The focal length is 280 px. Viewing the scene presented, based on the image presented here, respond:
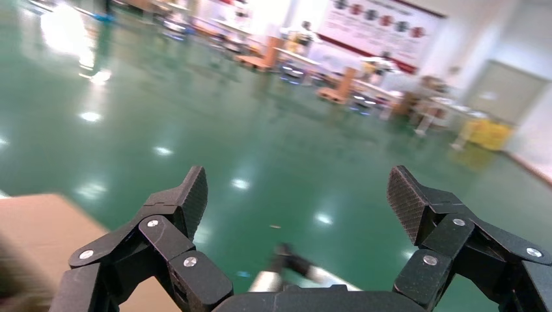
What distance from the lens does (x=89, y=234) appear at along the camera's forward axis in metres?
0.46

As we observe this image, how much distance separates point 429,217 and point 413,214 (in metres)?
0.01

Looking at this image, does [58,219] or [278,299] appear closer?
[278,299]

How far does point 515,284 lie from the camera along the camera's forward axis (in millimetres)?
84

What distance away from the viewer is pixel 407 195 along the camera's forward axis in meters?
0.13

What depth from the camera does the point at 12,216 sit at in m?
0.43

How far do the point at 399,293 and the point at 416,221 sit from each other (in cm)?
5.7

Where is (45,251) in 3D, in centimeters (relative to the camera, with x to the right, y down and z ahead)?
(-33.1, 13.2, 40.1)

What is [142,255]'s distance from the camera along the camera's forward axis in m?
0.10

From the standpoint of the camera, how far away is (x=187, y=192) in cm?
12.1

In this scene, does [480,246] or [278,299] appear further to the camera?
[480,246]

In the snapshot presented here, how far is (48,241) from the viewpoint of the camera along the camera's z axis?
0.42m

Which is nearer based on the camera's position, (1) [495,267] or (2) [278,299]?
(2) [278,299]

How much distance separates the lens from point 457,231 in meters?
0.09

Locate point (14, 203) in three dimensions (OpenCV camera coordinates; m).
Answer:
(-0.425, 0.072, 0.454)

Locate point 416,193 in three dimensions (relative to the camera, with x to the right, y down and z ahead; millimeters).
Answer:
(59, 15, 120)

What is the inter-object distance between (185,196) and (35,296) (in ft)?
1.27

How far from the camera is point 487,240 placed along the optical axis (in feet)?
0.31

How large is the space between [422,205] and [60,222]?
1.796 feet

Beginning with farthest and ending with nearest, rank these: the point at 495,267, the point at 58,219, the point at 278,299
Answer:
the point at 58,219 → the point at 495,267 → the point at 278,299

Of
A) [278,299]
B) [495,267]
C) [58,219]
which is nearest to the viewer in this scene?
[278,299]
